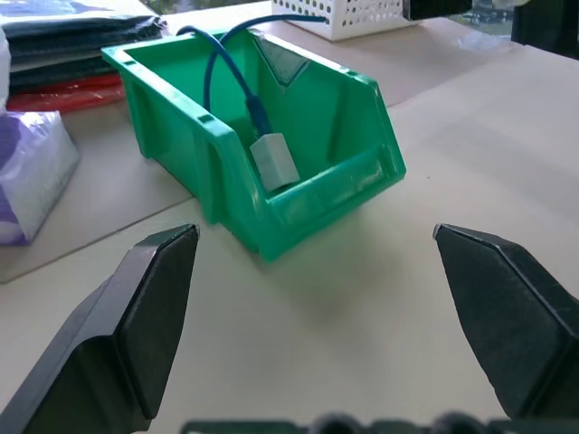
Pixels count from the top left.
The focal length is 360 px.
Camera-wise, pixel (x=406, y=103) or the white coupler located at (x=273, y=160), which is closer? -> The white coupler located at (x=273, y=160).
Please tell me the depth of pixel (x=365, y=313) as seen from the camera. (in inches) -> 7.7 inches.
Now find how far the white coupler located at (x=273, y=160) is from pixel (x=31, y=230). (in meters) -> 0.155 meters.
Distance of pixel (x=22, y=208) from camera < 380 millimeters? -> Yes.
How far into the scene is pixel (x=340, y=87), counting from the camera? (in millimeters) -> 231 millimeters.
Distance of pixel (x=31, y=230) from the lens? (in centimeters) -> 21.0 centimeters.
